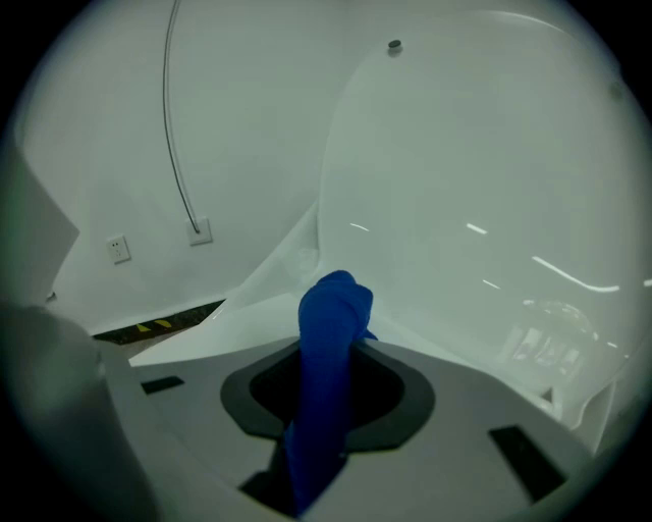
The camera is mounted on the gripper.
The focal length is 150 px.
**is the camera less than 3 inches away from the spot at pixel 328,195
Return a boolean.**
False

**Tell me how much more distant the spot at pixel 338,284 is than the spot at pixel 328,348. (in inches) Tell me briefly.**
by 1.1 inches

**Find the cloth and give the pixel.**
331,326

